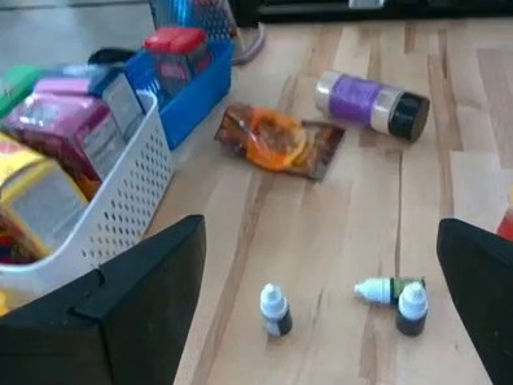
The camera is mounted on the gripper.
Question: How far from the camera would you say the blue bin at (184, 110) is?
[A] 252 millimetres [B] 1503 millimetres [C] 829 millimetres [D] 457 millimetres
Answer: D

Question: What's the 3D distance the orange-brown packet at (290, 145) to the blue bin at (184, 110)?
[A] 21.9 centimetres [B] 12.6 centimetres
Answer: B

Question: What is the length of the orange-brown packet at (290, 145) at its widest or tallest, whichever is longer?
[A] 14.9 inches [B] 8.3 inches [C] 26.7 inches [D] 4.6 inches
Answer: D

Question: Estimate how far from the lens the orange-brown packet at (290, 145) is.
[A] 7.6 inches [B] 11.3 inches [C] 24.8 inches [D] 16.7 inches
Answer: D

